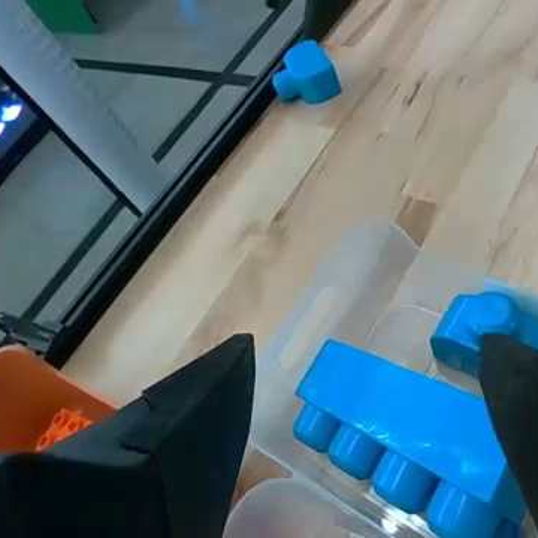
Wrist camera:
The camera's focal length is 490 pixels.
How far to go forward till I'm level with the long blue block at <401, 428> in millimeters? Roughly is fine.
Answer:
88
left or right to line up w/ the long blue block at <401, 428>?
Answer:
right
I'd like to know the vertical offset, gripper frame, from my fingers' line to the long blue block at <401, 428>. Answer in millimeters. Roughly is fine. Use signs: + is down.
Answer:
87
